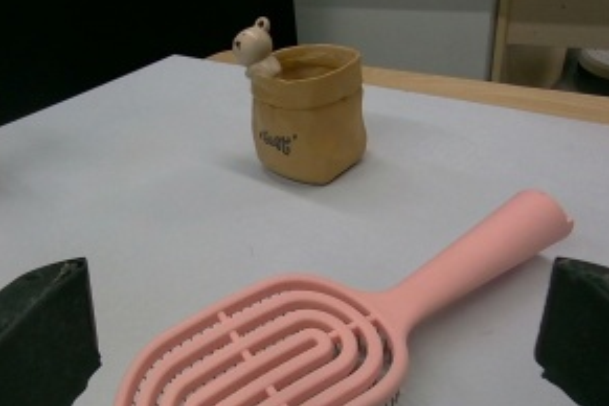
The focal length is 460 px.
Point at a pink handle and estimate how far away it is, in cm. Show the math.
Location: (528, 224)
Edge pixels: (460, 238), (487, 281)
Size in pixels = sqrt((487 - 460)^2 + (281 - 238)^2) = 51 px
True size: about 2.2 cm
Depth = focal length * true size / size in pixels = 460 * 2.2 / 51 = 19.8 cm
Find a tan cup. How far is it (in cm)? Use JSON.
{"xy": [308, 132], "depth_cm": 29.8}
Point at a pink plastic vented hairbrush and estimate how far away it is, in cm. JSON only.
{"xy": [254, 381], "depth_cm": 15.9}
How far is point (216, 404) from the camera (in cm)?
15.4
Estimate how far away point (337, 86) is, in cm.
28.4
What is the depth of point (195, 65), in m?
0.626
